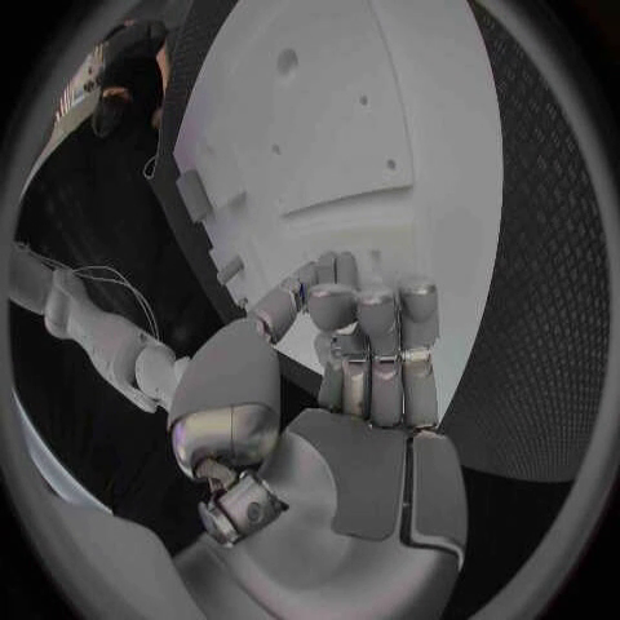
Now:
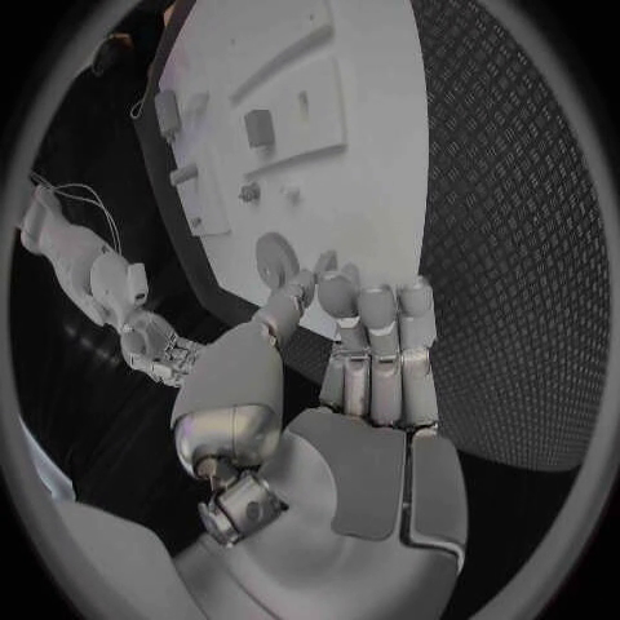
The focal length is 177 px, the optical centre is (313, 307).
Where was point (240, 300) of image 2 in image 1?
[289, 360]
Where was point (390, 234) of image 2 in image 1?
[443, 356]
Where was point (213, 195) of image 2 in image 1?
[263, 289]
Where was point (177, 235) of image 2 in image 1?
[212, 293]
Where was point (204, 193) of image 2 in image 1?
[251, 283]
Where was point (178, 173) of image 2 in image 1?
[225, 274]
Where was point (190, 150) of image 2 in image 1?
[226, 235]
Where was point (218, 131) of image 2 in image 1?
[264, 233]
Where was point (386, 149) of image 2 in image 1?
[450, 305]
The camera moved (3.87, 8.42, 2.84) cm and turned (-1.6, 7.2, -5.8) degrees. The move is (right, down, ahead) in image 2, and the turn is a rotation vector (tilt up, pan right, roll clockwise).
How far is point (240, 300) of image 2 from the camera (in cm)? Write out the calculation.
Match in image 1: (289, 360)
Lens distortion: too large to triangulate
Depth: about 33.2 cm
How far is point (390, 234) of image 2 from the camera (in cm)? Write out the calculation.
Match in image 1: (443, 356)
Lens distortion: too large to triangulate
Depth: about 11.6 cm
